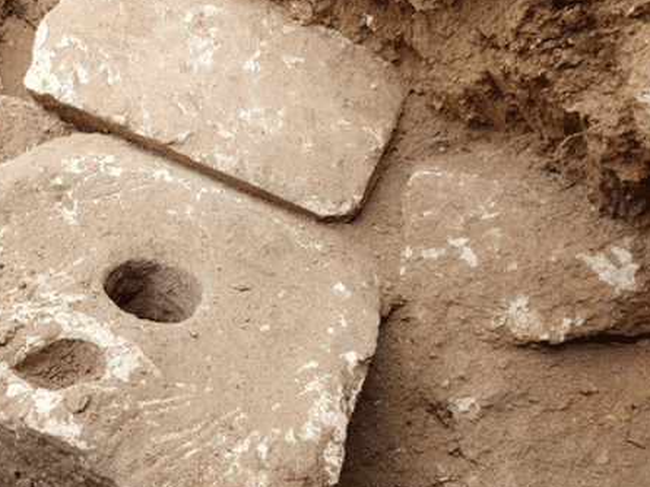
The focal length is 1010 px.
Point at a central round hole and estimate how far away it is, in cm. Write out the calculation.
Pixel: (154, 291)
Edge pixels: (104, 280), (200, 300)
Apparent size = √((200 − 104)² + (300 − 280)²) = 98 px
Physical size ≈ 11.3 cm
Distance from the camera = focal length × physical size ÷ apparent size = 1010 × 11.3 ÷ 98 = 116.5 cm
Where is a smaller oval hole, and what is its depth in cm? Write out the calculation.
Pixel: (63, 364)
Edge pixels: (15, 372), (102, 359)
Apparent size = √((102 − 15)² + (372 − 359)²) = 88 px
Physical size ≈ 9.0 cm
Distance from the camera = focal length × physical size ÷ apparent size = 1010 × 9.0 ÷ 88 = 103.3 cm
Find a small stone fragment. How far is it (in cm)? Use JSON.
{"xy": [526, 259], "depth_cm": 119.0}
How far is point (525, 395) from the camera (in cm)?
117.8
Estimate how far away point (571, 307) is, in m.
1.164
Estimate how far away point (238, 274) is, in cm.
113.4
